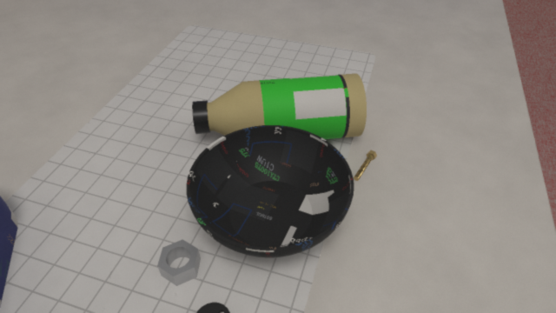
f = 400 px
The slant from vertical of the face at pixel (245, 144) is 25 deg.
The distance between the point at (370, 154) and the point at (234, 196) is 13.0 centimeters.
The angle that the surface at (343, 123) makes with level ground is 82 deg.
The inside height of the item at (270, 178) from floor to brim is 3.9 centimeters.
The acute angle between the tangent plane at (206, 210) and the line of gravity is 36 deg.
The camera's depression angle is 44 deg.
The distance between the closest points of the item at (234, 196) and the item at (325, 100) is 0.9 centimeters.
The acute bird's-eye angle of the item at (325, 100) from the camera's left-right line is 7 deg.
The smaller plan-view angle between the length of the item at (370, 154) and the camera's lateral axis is 58 deg.
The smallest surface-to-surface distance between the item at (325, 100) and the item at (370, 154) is 1.7 centimeters.
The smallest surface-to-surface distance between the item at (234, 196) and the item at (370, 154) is 3.4 centimeters.
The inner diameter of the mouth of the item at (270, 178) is 11.7 centimeters.
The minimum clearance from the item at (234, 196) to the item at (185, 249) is 1.6 centimeters.
